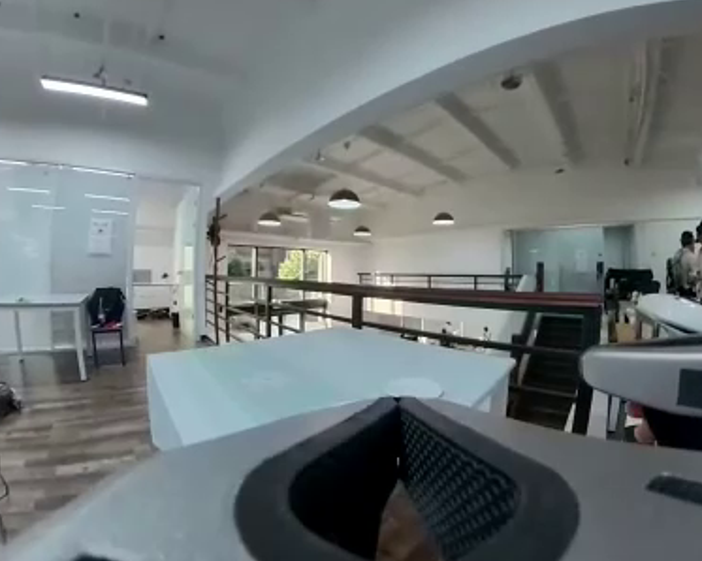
farther-by the table @ <262, 379> vs point <588, 364>: 73 cm.
depth to point <166, 140>: 361 cm.
depth at point <241, 396>: 74 cm.
estimated depth of point <159, 68>: 279 cm.
nearer of point <255, 64> and point <311, 407>: Point <311, 407>.
point <462, 386> distance to camera: 76 cm.
